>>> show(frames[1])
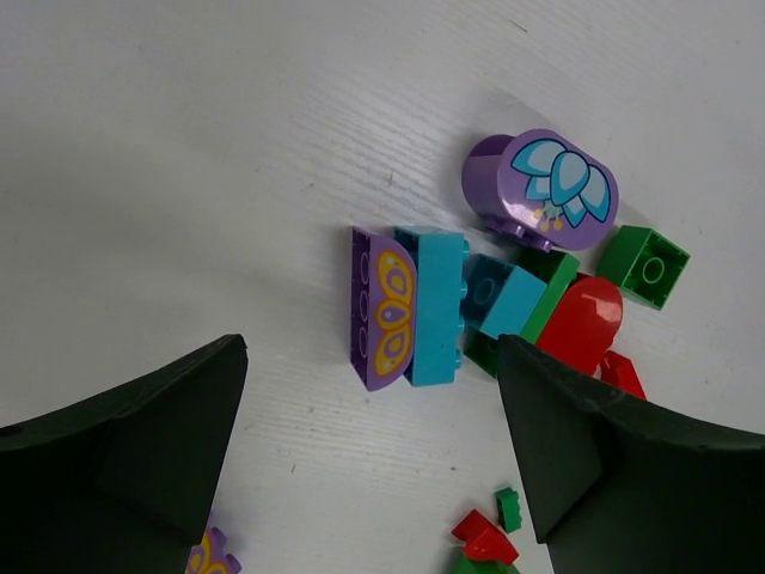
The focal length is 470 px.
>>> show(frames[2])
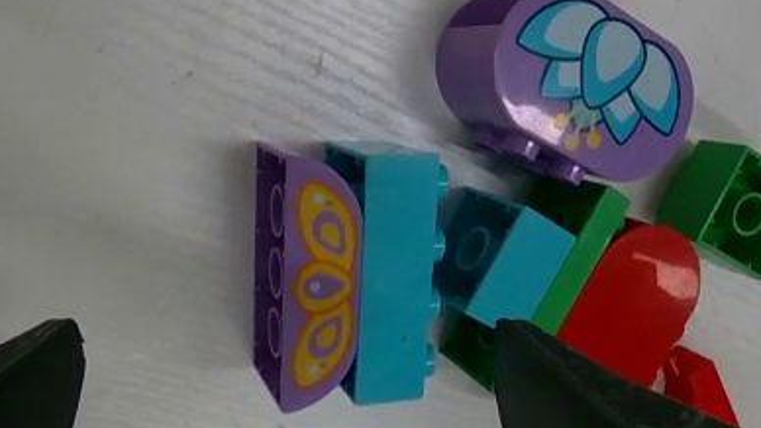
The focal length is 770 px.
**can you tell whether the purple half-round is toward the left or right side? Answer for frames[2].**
right

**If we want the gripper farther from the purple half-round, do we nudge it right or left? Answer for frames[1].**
left

